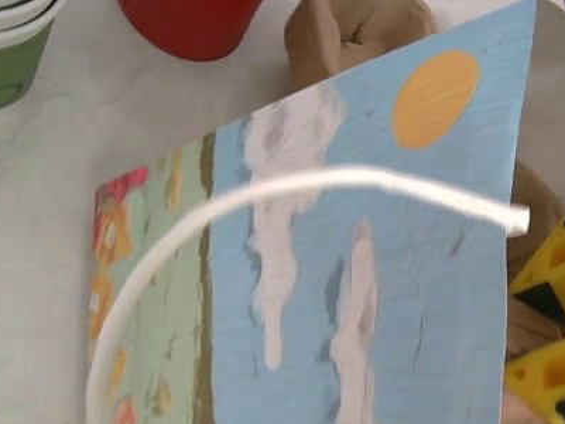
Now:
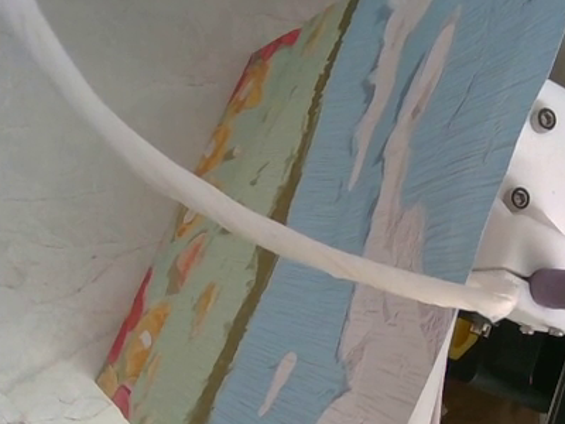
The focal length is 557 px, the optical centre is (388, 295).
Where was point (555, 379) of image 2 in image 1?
moved
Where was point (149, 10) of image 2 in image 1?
[27, 215]
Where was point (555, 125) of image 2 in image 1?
moved
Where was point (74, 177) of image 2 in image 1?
[14, 383]
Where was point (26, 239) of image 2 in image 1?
out of view
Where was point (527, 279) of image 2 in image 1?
moved
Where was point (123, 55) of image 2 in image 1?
[19, 263]
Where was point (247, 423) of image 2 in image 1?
out of view
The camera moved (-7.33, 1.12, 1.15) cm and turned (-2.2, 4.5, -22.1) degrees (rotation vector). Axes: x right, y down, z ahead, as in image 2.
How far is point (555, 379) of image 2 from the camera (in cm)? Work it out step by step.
Match in image 1: it moved, so can't triangulate
Depth ≈ 17.2 cm
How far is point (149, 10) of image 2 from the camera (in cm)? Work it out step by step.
Match in image 1: (27, 215)
Lens distortion: too large to triangulate
Depth ≈ 29.0 cm
